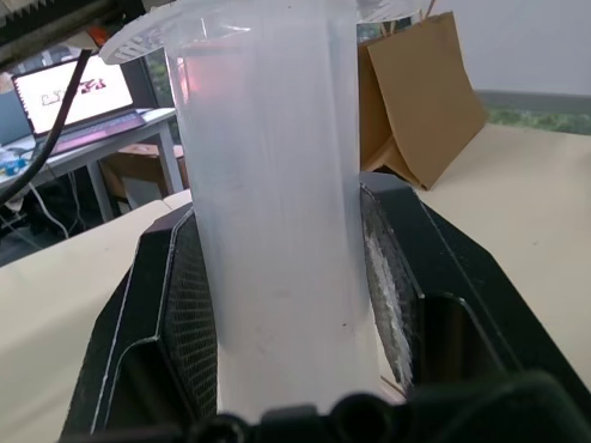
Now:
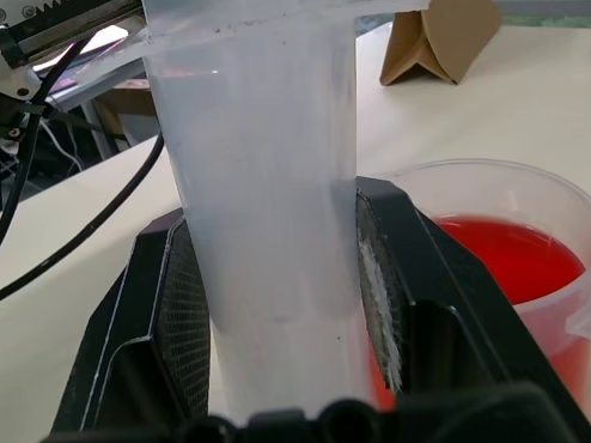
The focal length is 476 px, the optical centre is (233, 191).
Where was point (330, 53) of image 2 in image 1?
moved
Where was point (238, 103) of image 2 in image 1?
moved
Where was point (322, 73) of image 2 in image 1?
moved
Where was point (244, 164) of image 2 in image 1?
moved
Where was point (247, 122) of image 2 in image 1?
moved
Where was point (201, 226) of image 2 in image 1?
moved
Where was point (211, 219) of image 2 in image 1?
moved
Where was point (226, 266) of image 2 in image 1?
moved
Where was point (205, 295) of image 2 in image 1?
on the gripper
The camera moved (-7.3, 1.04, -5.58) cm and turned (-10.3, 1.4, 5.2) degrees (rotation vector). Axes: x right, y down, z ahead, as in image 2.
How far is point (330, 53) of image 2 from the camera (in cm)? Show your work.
Match in image 1: it moved, so can't triangulate
Estimated depth ≈ 7.6 cm
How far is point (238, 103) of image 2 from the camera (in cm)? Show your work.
Match in image 1: it moved, so can't triangulate
Estimated depth ≈ 7.5 cm
